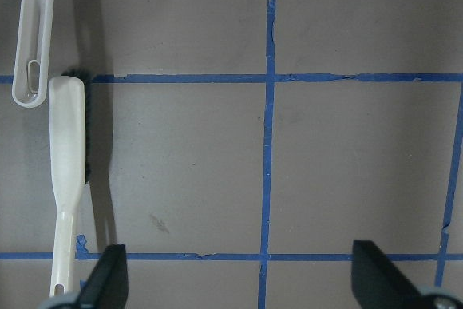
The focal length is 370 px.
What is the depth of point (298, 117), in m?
0.459
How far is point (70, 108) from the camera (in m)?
0.409
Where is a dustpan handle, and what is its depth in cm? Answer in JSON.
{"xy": [36, 15], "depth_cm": 37.6}
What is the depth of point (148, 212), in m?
0.487
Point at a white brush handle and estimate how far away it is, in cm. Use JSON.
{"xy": [66, 89], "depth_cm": 40.3}
